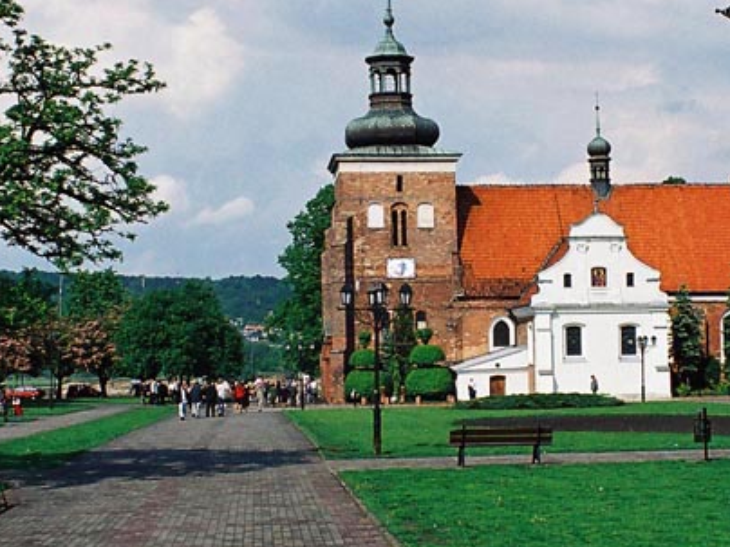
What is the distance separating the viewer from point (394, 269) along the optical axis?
231 ft

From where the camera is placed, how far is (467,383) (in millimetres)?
65990

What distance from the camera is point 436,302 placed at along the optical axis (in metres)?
70.7

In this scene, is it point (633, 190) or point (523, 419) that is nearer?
point (523, 419)

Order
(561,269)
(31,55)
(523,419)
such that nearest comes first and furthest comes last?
1. (31,55)
2. (523,419)
3. (561,269)

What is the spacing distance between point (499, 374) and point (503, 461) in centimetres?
3792

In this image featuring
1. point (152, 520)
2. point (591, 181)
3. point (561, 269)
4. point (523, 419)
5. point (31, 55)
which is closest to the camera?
point (152, 520)

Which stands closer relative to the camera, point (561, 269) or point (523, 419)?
point (523, 419)

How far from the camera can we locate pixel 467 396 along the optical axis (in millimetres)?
66048

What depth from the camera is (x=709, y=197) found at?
7677 cm

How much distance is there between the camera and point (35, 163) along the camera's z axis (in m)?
24.8

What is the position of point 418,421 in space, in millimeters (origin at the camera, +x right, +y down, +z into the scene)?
(1812, 5015, 47584)

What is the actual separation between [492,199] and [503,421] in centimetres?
3138

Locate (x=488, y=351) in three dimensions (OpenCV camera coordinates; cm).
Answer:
(618, 388, 7000)

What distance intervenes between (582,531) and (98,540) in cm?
588

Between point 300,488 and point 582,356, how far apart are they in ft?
141

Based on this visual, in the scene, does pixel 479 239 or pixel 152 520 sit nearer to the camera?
pixel 152 520

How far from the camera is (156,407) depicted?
7879cm

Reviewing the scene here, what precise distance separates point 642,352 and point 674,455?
37.1 metres

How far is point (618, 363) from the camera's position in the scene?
65.5 m

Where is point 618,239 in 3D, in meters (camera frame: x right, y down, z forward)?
(12.06, -1.63, 66.44)

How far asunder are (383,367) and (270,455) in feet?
109

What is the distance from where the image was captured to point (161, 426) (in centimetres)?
5141
